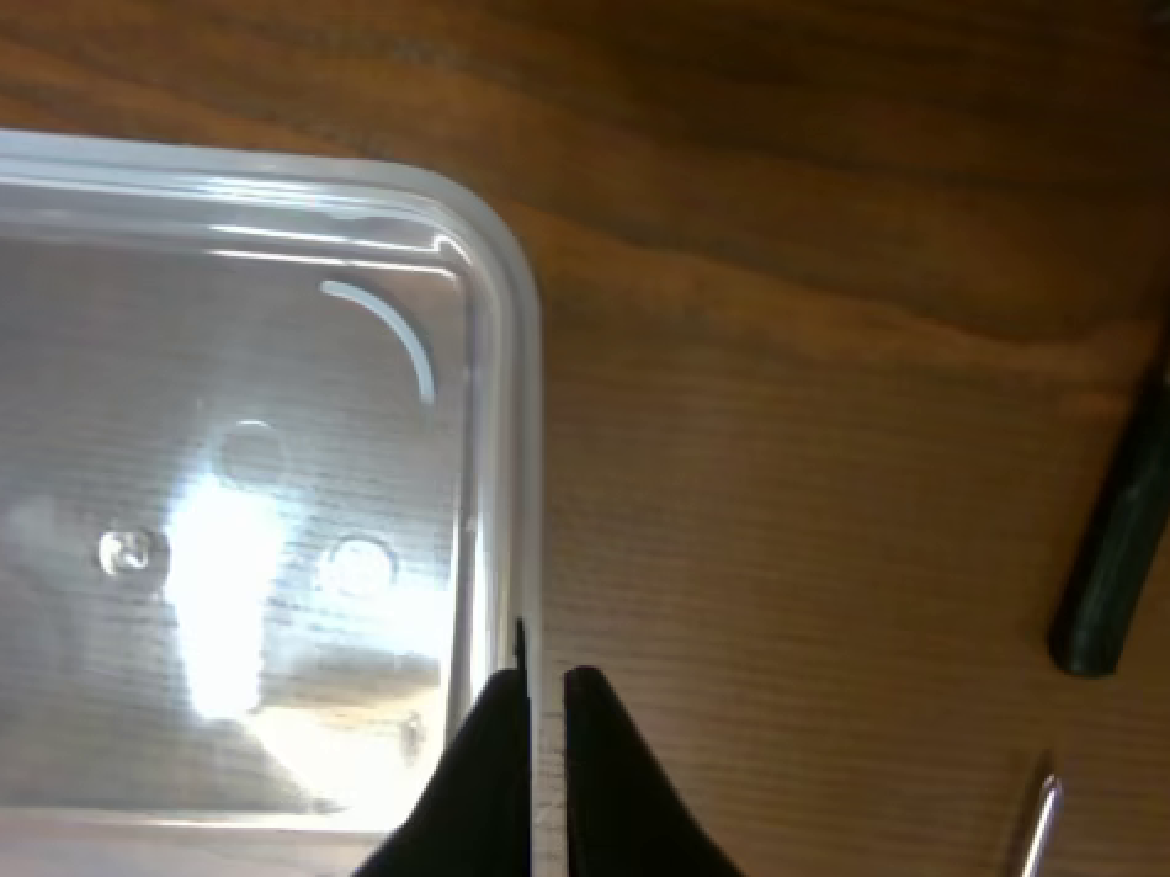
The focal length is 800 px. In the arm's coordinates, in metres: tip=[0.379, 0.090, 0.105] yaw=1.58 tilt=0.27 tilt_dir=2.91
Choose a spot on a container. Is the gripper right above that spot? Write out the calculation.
Container: pixel (153, 365)
Where the gripper would land: (517, 497)
Gap right in the image ≈ -0.091 m
Gap up in the image ≈ 0.035 m
Image right, in the arm's axes = (cos(yaw), sin(yaw)) = (cos(1.58), sin(1.58)) = (-0.009, 1.000)
Image up, in the arm's axes = (-sin(yaw), cos(yaw)) = (-1.000, -0.009)
Move = gap right · image right + gap up · image up = -0.091 · (-0.009, 1.000) + 0.035 · (-1.000, -0.009) = (-0.034, -0.091) m
Goal = tip + move = (0.379, 0.090) + (-0.034, -0.091) = (0.345, -0.001) m
Length of the move = √((-0.034)² + (-0.091)²) = 0.097 m
Lined up (within 0.02 m)? 0.097 ≥ 0.02, so no
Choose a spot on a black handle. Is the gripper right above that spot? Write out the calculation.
Black handle: pixel (1156, 444)
Where the gripper would land: (517, 497)
Gap right in the image ≈ 0.166 m
Gap up in the image ≈ 0.014 m
Image right, in the arm's axes = (cos(yaw), sin(yaw)) = (cos(1.58), sin(1.58)) = (-0.009, 1.000)
Image up, in the arm's axes = (-sin(yaw), cos(yaw)) = (-1.000, -0.009)
Move = gap right · image right + gap up · image up = 0.166 · (-0.009, 1.000) + 0.014 · (-1.000, -0.009) = (-0.015, 0.166) m
Goal = tip + move = (0.379, 0.090) + (-0.015, 0.166) = (0.364, 0.256) m
Length of the move = √((-0.015)² + 0.166²) = 0.167 m
Lined up (within 0.02 m)? 0.167 ≥ 0.02, so no
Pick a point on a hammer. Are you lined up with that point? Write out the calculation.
Hammer: pixel (1089, 631)
Where the gripper would land: (517, 497)
Gap right in the image ≈ 0.156 m
Gap up in the image ≈ -0.037 m
Image right, in the arm's axes = (cos(yaw), sin(yaw)) = (cos(1.58), sin(1.58)) = (-0.009, 1.000)
Image up, in the arm's axes = (-sin(yaw), cos(yaw)) = (-1.000, -0.009)
Move = gap right · image right + gap up · image up = 0.156 · (-0.009, 1.000) + (-0.037) · (-1.000, -0.009) = (0.036, 0.156) m
Goal = tip + move = (0.379, 0.090) + (0.036, 0.156) = (0.415, 0.246) m
Length of the move = √(0.036² + 0.156²) = 0.160 m
Lined up (within 0.02 m)? 0.160 ≥ 0.02, so no
